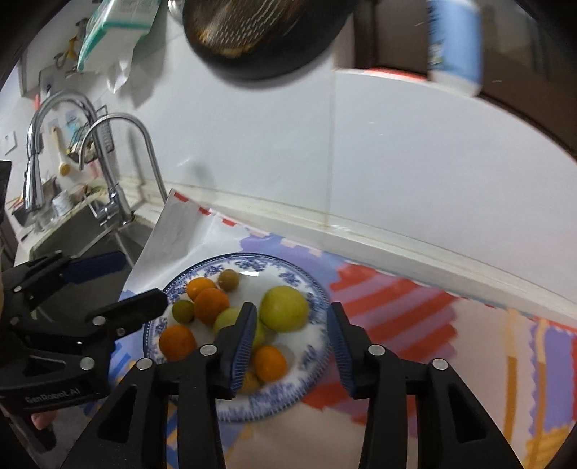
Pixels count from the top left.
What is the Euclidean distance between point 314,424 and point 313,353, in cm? Approx. 7.3 centimetres.
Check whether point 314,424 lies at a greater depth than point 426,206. No.
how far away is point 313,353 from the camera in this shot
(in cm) Approx. 20.1 centimetres.
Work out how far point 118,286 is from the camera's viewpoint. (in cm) Approx. 31.1 centimetres.
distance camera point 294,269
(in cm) Approx. 28.7 centimetres.
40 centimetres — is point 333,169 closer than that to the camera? Yes.
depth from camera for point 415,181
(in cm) Approx. 21.1 centimetres.
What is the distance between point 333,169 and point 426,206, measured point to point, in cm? Approx. 12.0 centimetres.
